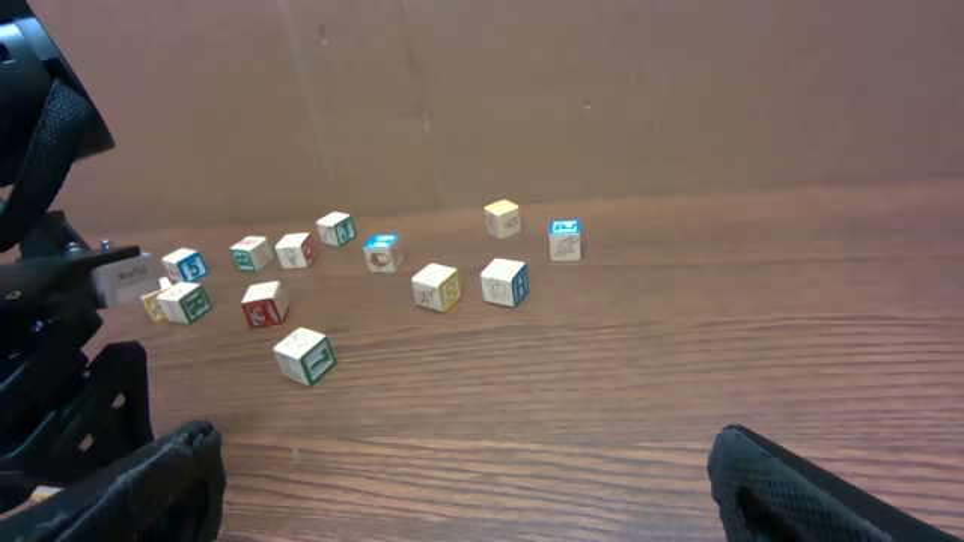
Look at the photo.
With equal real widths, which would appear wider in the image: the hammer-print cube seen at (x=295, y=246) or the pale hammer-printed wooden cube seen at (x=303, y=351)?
the pale hammer-printed wooden cube
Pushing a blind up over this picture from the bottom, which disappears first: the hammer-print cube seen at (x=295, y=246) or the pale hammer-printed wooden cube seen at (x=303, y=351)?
the pale hammer-printed wooden cube
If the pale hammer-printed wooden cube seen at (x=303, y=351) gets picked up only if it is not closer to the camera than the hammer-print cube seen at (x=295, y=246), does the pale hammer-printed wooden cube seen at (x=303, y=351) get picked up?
no
